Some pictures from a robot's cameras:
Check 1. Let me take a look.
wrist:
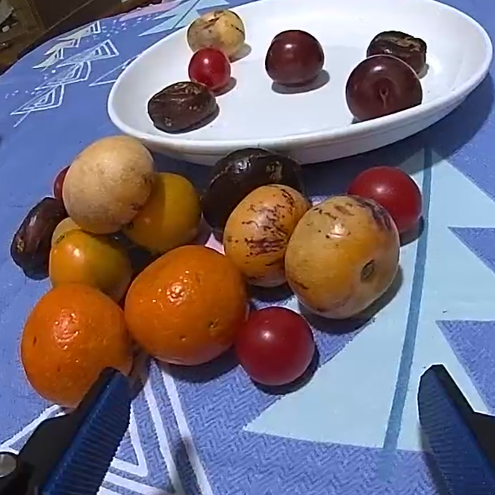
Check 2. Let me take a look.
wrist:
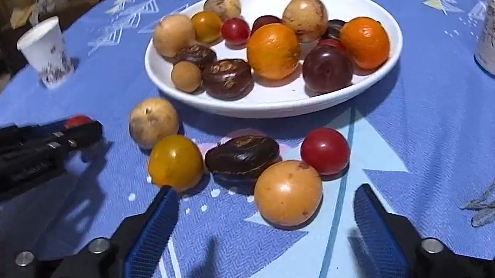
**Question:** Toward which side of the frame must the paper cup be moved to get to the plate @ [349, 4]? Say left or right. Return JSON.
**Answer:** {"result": "right"}

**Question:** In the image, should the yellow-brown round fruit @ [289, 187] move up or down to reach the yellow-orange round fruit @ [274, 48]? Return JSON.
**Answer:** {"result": "up"}

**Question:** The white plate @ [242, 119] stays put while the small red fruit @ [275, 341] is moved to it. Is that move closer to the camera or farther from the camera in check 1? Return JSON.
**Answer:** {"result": "farther"}

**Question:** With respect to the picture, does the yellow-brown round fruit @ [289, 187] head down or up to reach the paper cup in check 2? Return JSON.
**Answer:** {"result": "up"}

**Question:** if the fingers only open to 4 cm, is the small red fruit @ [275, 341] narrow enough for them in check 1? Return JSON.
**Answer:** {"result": true}

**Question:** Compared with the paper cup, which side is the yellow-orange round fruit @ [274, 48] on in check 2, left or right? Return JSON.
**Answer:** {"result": "right"}

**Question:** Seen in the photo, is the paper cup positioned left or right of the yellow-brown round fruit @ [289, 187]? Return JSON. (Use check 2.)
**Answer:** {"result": "left"}

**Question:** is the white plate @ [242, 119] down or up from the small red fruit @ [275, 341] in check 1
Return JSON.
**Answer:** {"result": "up"}

